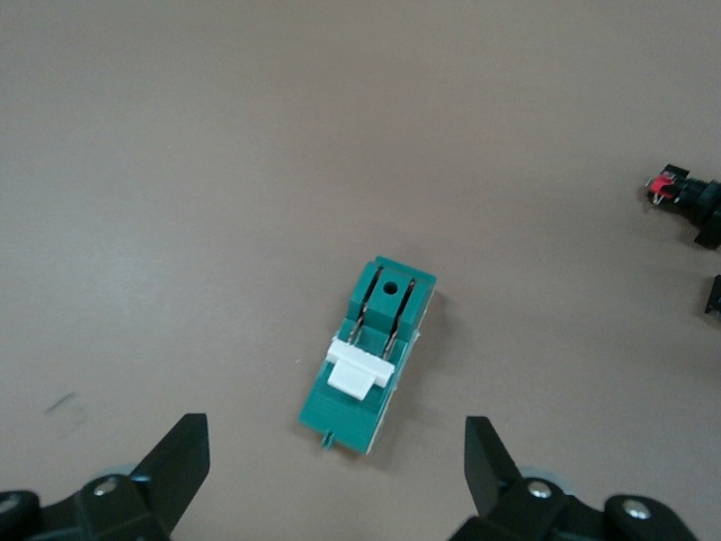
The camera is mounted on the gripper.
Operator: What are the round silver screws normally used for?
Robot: Fastening parts together
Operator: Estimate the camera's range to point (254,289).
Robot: ~32.1 cm
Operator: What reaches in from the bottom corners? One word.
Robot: Gripper
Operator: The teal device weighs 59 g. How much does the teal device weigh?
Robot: The teal device weighs 59 g.
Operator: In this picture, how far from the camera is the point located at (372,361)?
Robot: ~24.8 cm
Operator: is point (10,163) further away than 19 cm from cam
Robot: Yes
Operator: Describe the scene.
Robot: A teal plastic device with a white piece on it lies on a plain greyish-beige surface. Two black gripper fingers reach in from the bottom, and black parts, one with a red section, are partly visible at the right edge.
